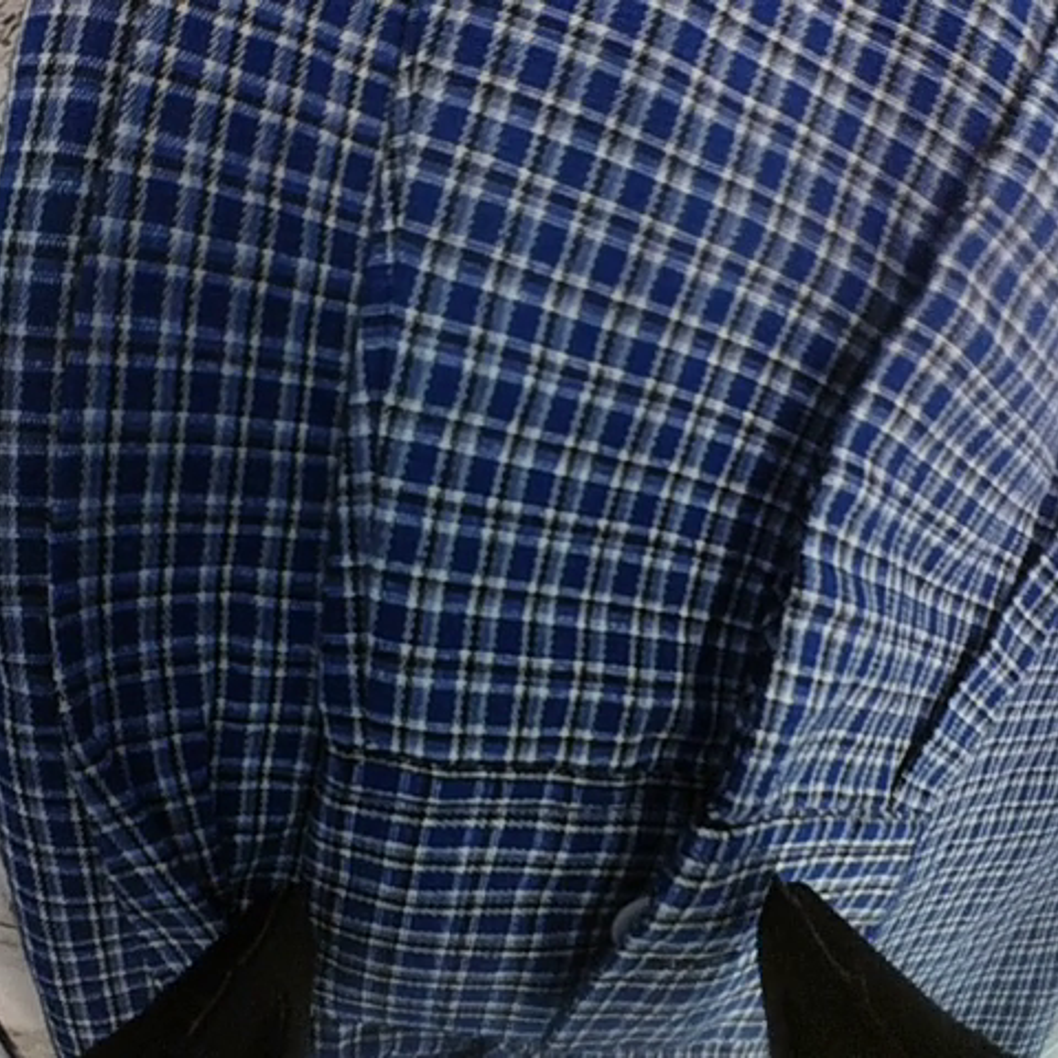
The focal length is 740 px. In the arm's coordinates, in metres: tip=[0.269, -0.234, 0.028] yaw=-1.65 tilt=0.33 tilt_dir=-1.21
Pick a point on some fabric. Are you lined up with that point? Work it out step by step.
Fabric: at (587, 457)
Going straight down, the gripper lands at: (529, 913)
Gap right in the image ≈ 0.009 m
Gap up in the image ≈ 0.063 m
Image right, in the arm's axes = (cos(yaw), sin(yaw)) = (cos(-1.65), sin(-1.65)) = (-0.079, -0.997)
Image up, in the arm's axes = (-sin(yaw), cos(yaw)) = (0.997, -0.079)
Move = gap right * image right + gap up * image up = 0.009 * (-0.079, -0.997) + 0.063 * (0.997, -0.079) = (0.062, -0.014) m
Target = tip + move = (0.269, -0.234) + (0.062, -0.014) = (0.331, -0.248) m
Distance to move = sqrt(0.062^2 + (-0.014)^2) = 0.064 m
Lined up (within 0.02 m)? 0.064 >= 0.02, so no
